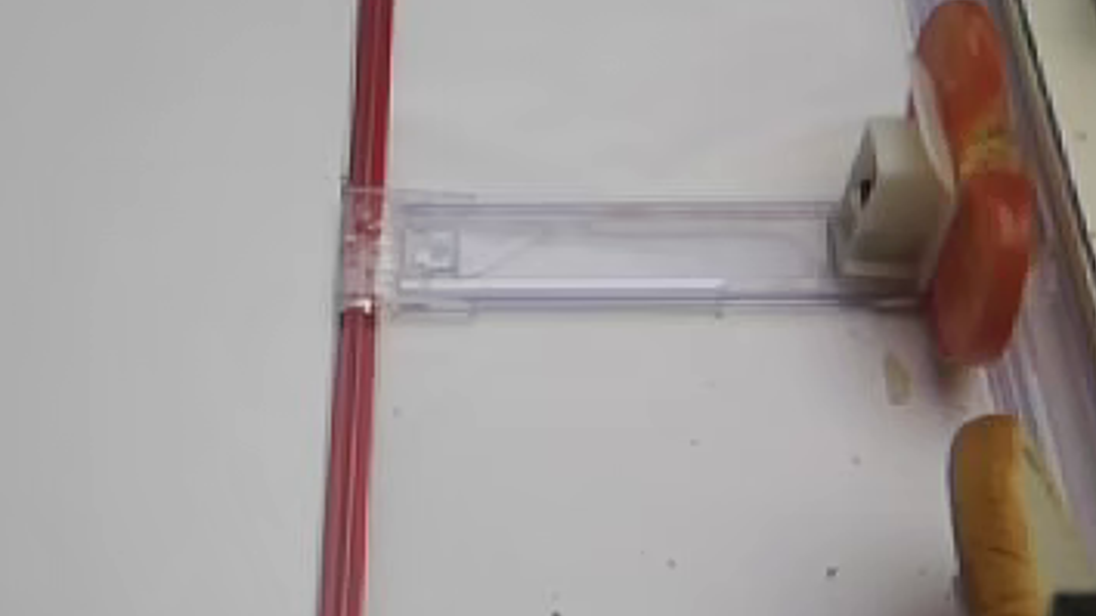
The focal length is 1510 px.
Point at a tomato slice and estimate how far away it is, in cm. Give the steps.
Pixel: (992, 239)
Edges: (957, 364), (1006, 169)
Span in the image = √((1006 − 957)² + (364 − 169)²) = 201 px
Physical span ≈ 4.7 cm
Distance from the camera = focal length × physical span ÷ span in the image = 1510 × 4.7 ÷ 201 = 35.3 cm
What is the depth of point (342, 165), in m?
0.426
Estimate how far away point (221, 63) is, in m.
0.447
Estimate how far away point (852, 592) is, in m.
0.355
